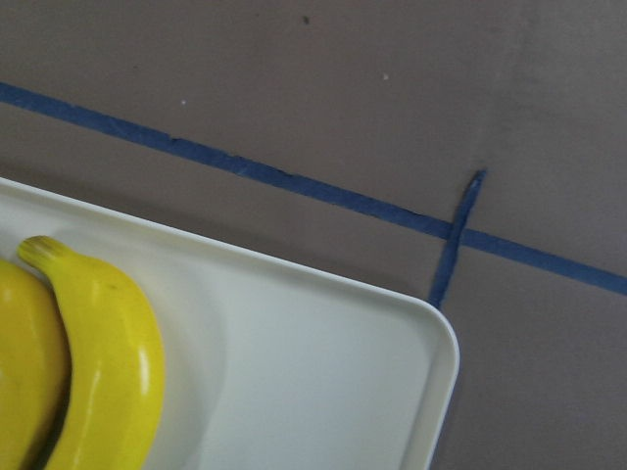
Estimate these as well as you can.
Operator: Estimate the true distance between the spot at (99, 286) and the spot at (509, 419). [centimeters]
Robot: About 23.4 centimetres
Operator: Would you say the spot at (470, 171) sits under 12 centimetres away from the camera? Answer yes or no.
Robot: No
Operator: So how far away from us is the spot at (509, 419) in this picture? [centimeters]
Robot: About 26.1 centimetres
